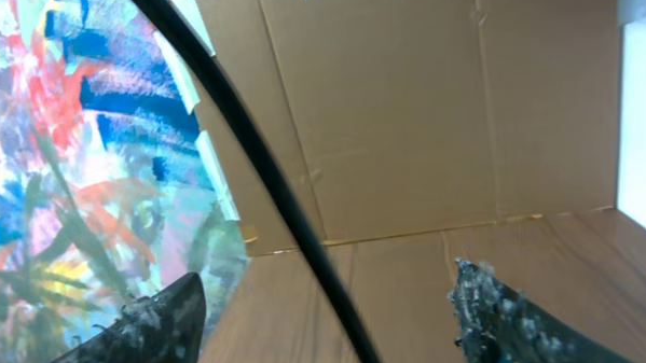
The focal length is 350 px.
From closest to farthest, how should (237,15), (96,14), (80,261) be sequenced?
(237,15) < (96,14) < (80,261)

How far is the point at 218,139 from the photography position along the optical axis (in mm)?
807

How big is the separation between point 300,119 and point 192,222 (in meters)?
0.408

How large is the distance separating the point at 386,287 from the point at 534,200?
363mm

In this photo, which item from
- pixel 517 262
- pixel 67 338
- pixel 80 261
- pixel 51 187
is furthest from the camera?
pixel 67 338

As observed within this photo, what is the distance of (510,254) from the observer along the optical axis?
65.7 cm

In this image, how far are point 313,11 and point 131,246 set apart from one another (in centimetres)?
78.6

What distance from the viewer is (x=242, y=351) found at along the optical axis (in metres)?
0.599

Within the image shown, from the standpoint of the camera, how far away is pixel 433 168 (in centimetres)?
73.9

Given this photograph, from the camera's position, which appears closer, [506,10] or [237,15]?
[506,10]

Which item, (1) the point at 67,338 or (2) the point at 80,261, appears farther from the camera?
(1) the point at 67,338

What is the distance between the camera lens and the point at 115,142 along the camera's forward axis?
865 millimetres

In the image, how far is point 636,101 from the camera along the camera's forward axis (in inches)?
23.10

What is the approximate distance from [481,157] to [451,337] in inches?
14.35

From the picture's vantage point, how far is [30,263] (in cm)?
104.8

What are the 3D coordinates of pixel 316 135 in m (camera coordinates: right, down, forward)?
(-0.014, -0.100, 0.756)

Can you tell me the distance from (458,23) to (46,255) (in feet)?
4.098

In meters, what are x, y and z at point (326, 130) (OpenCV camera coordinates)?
(0.007, -0.109, 0.749)

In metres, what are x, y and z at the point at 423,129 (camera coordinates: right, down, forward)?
(0.204, -0.105, 0.712)

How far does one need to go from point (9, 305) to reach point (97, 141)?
2.423ft

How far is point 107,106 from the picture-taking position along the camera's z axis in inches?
32.86

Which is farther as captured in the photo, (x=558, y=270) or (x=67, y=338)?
(x=67, y=338)

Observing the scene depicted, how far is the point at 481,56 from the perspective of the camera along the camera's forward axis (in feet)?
2.095
